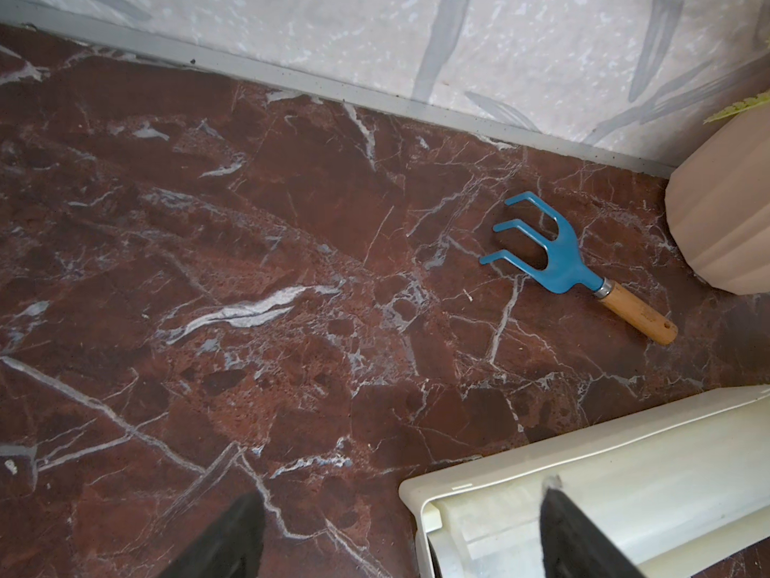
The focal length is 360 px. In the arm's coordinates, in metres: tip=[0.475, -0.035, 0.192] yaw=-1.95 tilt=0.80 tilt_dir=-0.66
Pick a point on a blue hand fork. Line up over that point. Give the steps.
Blue hand fork: pixel (564, 273)
Spot straight below the gripper: (333, 455)
Error right in the picture ≈ 0.194 m
Error up in the picture ≈ 0.138 m
Picture right, in the arm's axes = (cos(yaw), sin(yaw)) = (cos(-1.95), sin(-1.95)) = (-0.370, -0.929)
Picture up, in the arm's axes = (-sin(yaw), cos(yaw)) = (0.929, -0.370)
Move = error right × picture right + error up × picture up = 0.194 × (-0.370, -0.929) + 0.138 × (0.929, -0.370) = (0.056, -0.231) m
Goal = tip + move = (0.475, -0.035) + (0.056, -0.231) = (0.531, -0.266) m
Length of the move = √(0.056² + (-0.231)²) = 0.238 m
Lined up to begin with (within 0.02 m)? 0.238 ≥ 0.02, so no
